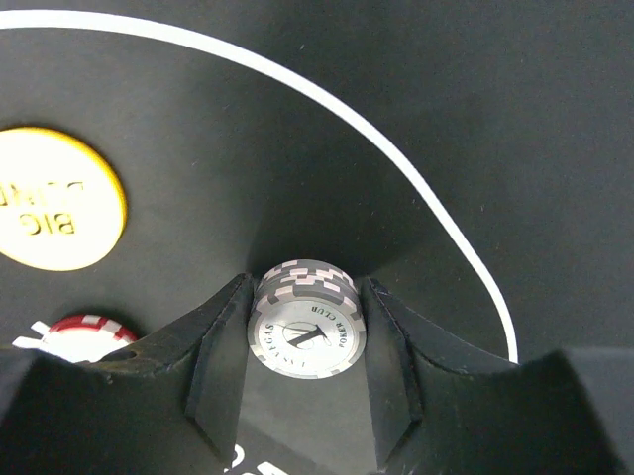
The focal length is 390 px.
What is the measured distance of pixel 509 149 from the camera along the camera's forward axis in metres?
0.136

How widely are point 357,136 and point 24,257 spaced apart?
123mm

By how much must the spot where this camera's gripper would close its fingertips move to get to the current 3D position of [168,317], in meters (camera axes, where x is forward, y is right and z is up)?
(0.010, -0.057, -0.014)

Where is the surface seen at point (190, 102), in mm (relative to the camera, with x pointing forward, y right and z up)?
(121, -39, 42)

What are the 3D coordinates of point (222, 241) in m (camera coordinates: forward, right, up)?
(0.145, -0.034, -0.002)

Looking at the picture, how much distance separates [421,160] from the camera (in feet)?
0.445

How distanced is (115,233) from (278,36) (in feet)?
0.278

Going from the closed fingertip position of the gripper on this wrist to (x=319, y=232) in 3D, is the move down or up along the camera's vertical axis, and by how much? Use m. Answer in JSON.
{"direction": "up", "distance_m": 0.020}

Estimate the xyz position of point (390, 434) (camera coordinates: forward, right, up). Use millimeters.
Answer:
(89, 17, -46)

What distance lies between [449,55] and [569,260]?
101 mm

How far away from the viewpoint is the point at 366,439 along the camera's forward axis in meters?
0.207

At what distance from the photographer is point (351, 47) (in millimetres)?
118

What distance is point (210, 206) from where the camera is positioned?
138mm

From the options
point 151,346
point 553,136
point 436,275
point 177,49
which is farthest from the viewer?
point 436,275

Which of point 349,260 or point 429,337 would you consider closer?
point 429,337

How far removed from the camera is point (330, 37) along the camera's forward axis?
11.6 centimetres

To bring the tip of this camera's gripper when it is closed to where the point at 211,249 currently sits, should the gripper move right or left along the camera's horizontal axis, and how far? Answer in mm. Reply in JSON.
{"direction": "left", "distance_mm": 36}

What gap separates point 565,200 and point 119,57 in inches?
6.35

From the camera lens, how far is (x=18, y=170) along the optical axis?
123 mm

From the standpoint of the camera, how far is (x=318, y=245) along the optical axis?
0.487 ft

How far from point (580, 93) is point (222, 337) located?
0.137m

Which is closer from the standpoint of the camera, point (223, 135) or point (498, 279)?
point (223, 135)

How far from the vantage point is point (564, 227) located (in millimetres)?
153

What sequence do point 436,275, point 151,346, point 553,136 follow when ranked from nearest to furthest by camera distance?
point 151,346
point 553,136
point 436,275

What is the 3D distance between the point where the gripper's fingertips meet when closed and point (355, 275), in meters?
0.020

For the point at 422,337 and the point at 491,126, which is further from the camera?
the point at 491,126

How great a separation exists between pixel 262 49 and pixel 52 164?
76 millimetres
